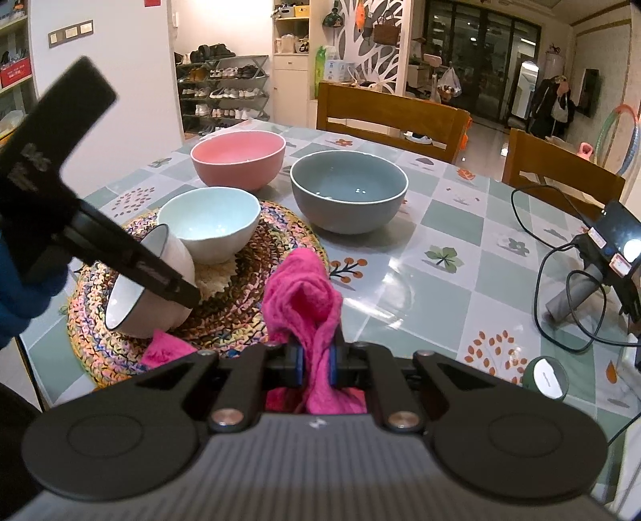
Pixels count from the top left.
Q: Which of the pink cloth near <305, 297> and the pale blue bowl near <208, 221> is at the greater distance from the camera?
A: The pale blue bowl
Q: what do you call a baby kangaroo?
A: a joey
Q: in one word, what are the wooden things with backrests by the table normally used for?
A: sitting
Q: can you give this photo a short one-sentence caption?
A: a black gripper holds a bright pink cloth over a table set with several bowls.
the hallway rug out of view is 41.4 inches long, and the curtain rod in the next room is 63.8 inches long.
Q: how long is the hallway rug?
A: 41.4 inches
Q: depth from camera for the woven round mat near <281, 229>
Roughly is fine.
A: Approximately 0.40 m
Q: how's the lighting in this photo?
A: bright indoor light with some glare on the table
